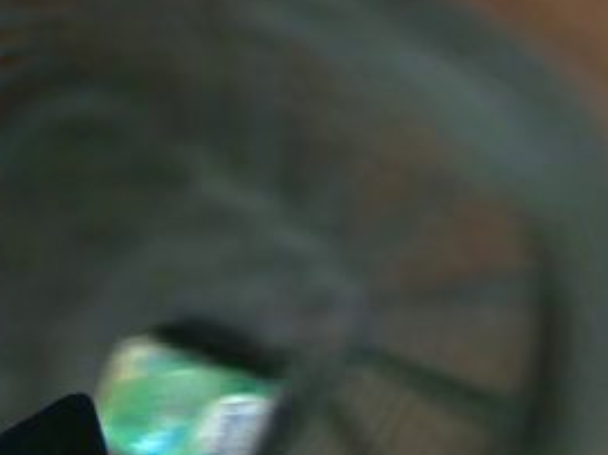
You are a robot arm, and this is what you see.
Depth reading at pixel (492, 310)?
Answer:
20.6 centimeters
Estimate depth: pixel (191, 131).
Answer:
40.5 centimeters
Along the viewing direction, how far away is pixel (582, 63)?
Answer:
45.3 centimeters
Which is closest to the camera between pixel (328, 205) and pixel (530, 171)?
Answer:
pixel (530, 171)
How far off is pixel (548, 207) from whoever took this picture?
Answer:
15.7 centimeters
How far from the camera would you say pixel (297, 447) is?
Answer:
39.8 centimeters
